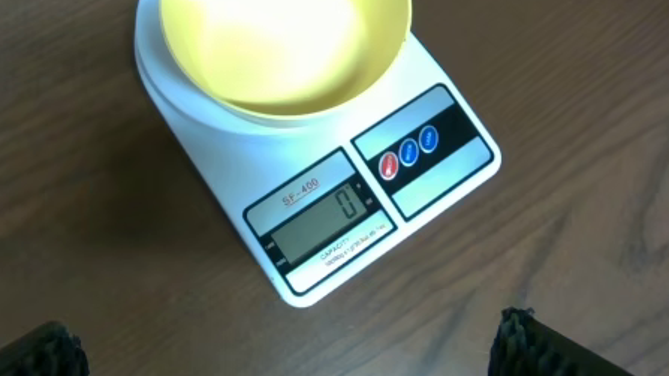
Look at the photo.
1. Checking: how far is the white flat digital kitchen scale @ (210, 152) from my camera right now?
264 millimetres from the camera.
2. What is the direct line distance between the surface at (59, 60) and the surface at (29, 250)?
Just about 121 millimetres.
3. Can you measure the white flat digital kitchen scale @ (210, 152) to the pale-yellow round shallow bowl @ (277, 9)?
Around 89 millimetres.
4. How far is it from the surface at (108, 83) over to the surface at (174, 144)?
Somewhere around 60 millimetres.
